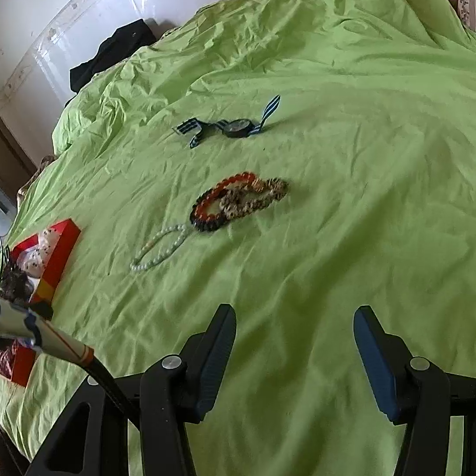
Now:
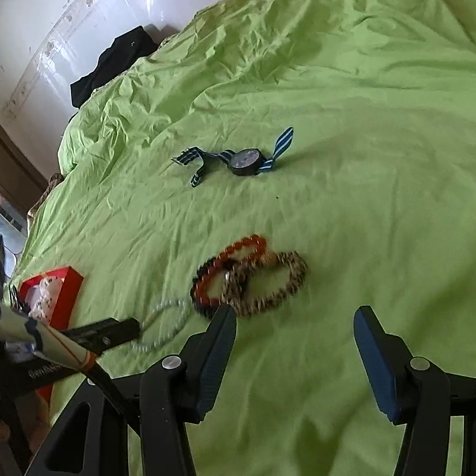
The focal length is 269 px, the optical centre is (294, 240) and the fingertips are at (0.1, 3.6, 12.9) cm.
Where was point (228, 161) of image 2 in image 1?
[223, 127]
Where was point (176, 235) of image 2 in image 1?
[177, 181]
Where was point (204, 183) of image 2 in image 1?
[201, 144]
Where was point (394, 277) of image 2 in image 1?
[355, 187]
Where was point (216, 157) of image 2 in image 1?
[212, 125]
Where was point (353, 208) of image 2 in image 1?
[325, 150]
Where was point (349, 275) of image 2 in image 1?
[321, 189]
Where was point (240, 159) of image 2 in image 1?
[233, 126]
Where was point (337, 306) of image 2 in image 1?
[312, 208]
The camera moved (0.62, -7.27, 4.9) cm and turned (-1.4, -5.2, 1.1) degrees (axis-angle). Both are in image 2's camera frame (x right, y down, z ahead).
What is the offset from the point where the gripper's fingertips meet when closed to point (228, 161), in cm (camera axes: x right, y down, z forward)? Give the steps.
In image 1: (223, 127)
Lens distortion: too large to triangulate
Estimated depth ~ 30.6 cm
Right of the camera ~ -8.0 cm
Down from the camera ~ -9.5 cm
Offset = (right, down, depth) - fingertips = (-8.0, -9.5, 30.6) - (0.1, 3.6, 12.9) = (-8.1, -13.1, 17.7) cm
Would closing now pinch that exact spot? no
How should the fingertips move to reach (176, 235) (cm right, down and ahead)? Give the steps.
In image 1: (177, 181)
Lens distortion: too large to triangulate
Estimated depth ~ 26.4 cm
Right of the camera ~ -12.4 cm
Down from the camera ~ -0.5 cm
Offset = (right, down, depth) - fingertips = (-12.4, -0.5, 26.4) - (0.1, 3.6, 12.9) = (-12.5, -4.1, 13.5) cm
Would closing now pinch that exact spot? no
